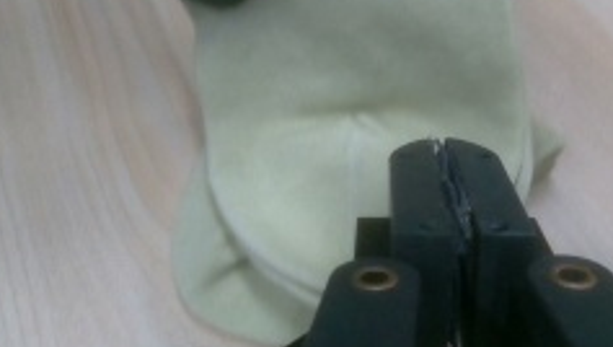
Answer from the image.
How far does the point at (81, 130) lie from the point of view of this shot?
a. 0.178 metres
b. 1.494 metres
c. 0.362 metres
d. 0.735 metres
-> a. 0.178 metres
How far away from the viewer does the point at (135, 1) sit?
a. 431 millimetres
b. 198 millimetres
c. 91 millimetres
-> b. 198 millimetres
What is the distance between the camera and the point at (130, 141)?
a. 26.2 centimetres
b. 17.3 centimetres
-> b. 17.3 centimetres
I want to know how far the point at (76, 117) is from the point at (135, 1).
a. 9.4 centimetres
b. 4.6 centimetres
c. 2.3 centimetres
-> b. 4.6 centimetres
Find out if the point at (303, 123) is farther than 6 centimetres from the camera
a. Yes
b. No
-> a. Yes
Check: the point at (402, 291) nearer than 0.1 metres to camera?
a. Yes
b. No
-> a. Yes
